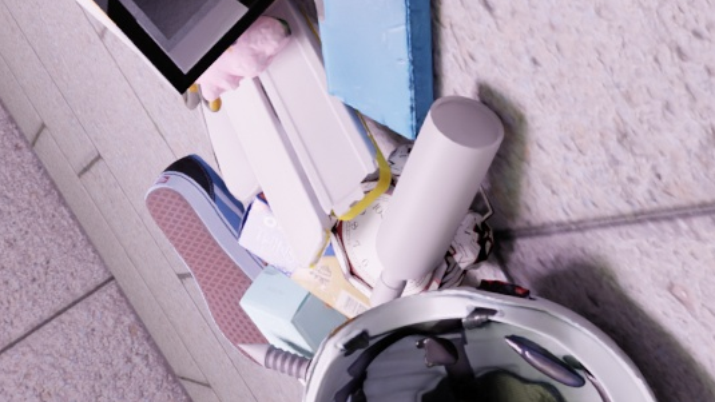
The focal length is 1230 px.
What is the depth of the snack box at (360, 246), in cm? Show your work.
Edge pixels: (240, 244), (476, 231)
Physical size ~ 20.4 cm
Apparent size = sqrt((476 - 240)**2 + (244 - 231)**2) = 236 px
Depth = focal length * physical size / apparent size = 1230 * 20.4 / 236 = 106.3 cm
